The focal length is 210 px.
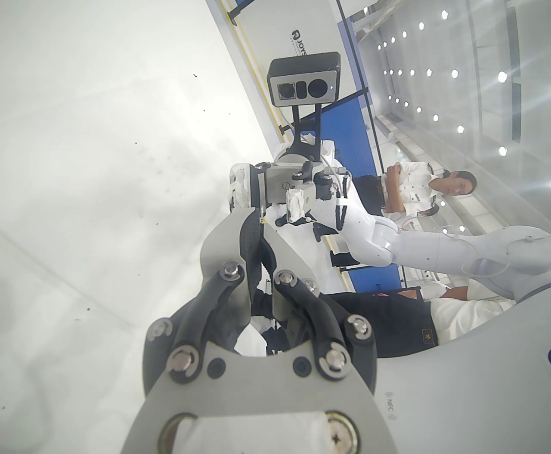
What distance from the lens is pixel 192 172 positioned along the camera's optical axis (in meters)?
0.32

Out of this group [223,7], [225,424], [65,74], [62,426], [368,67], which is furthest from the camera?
[368,67]

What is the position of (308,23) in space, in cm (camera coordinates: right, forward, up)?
(45.6, 212.1, 222.5)

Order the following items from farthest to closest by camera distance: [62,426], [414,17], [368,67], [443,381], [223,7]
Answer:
[368,67] → [414,17] → [223,7] → [443,381] → [62,426]

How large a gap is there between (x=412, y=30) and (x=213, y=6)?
4.91 m

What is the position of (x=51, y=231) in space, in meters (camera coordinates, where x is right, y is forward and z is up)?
(-0.174, 0.155, -0.004)

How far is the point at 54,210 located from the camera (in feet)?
0.52

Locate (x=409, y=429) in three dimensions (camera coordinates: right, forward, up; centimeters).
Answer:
(20.2, 26.3, -28.8)

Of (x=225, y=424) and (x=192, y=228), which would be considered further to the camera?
(x=192, y=228)

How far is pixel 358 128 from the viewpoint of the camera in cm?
265.3

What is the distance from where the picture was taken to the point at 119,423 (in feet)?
0.55

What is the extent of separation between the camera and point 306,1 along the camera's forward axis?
2006 mm

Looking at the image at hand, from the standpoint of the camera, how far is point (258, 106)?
8.547 ft

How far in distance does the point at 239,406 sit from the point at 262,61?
323.8cm

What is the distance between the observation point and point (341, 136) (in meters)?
2.78

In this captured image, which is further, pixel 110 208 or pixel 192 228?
pixel 192 228

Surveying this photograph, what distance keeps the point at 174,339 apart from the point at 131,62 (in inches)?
13.65

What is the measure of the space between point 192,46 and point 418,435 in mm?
746

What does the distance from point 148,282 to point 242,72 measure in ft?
9.23

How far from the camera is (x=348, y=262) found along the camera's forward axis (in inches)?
139.01

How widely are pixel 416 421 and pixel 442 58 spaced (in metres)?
6.28

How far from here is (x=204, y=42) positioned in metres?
0.42

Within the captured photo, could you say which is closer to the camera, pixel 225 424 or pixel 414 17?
pixel 225 424
